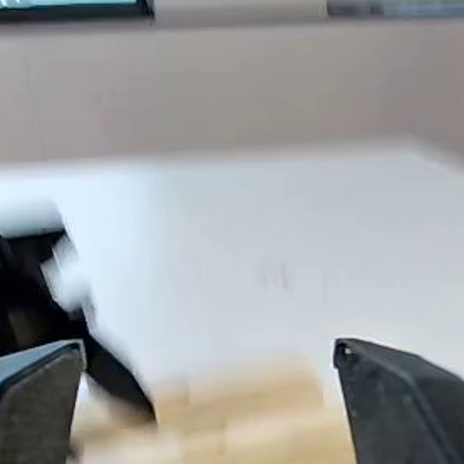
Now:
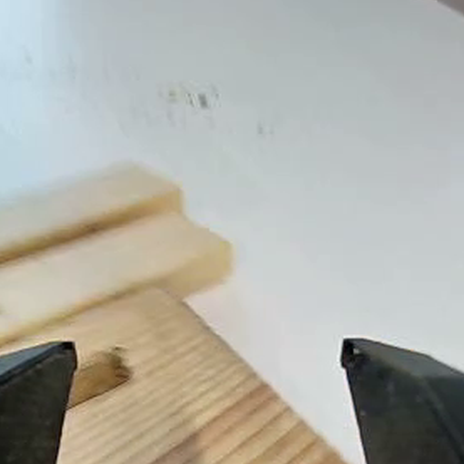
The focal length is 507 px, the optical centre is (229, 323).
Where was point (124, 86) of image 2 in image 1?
[236, 275]
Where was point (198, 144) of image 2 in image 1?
[287, 309]
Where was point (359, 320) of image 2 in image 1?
hidden
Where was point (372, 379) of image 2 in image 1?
on the gripper
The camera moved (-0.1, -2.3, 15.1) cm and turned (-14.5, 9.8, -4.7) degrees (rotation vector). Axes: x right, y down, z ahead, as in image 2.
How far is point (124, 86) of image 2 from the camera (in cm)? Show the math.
Same point in image 1: (236, 275)
Lens distortion: small
Corrected for the turn = (236, 275) rotated by (14.5, -9.8, 4.7) degrees = (156, 135)
Disparity in y = 135 - 86 = 49 px
Pixels from centre = 135 - 323 = -188 px
Depth = (focal length × move down - pixels from centre × move ahead) / disparity = (507 × (-2.3) - (-188) × 15.1) / 49 = (-1166.1 - (-2838.8)) / 49 = 1672.7 / 49 = 34.1 cm
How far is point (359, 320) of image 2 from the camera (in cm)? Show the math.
Same point in image 1: hidden, so can't triangulate
Estimated depth ≈ 21.5 cm
